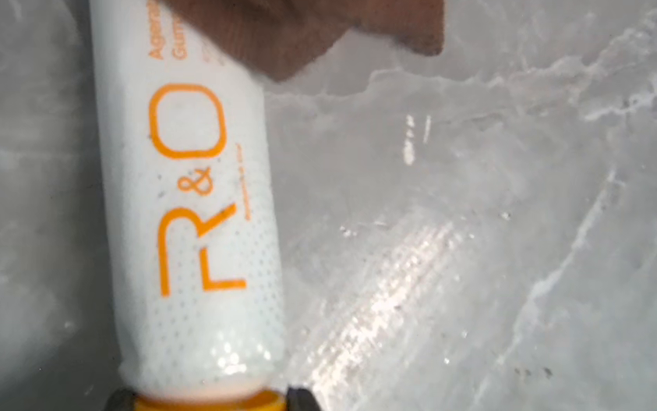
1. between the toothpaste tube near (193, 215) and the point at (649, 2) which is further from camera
point at (649, 2)
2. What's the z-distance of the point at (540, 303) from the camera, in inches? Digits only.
5.9
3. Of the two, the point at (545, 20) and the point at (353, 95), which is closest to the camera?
point at (353, 95)
